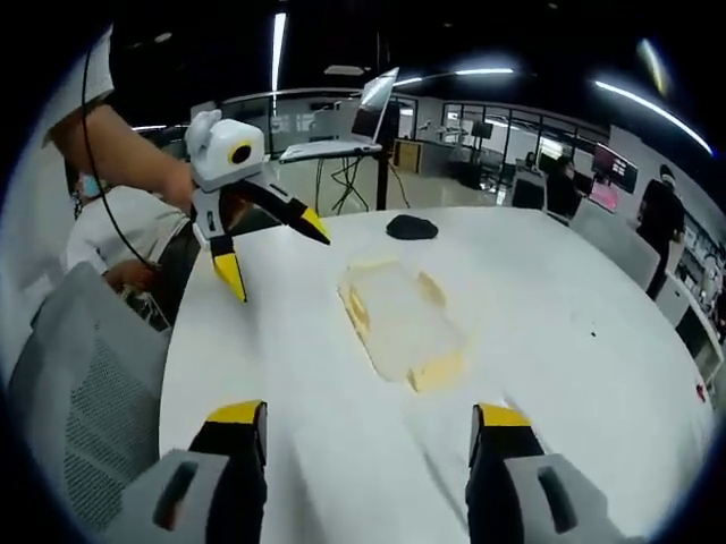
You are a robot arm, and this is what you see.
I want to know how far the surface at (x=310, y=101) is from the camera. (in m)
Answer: Its depth is about 4.049m.
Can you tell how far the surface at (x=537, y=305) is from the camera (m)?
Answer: 0.308m from the camera.
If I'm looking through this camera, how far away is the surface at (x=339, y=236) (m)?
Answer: It's 0.450m away.
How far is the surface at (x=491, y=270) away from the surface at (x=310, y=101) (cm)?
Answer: Roughly 576.4cm.
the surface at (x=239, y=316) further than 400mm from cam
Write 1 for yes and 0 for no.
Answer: 0
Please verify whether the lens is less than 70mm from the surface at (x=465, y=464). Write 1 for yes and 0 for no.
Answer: 0
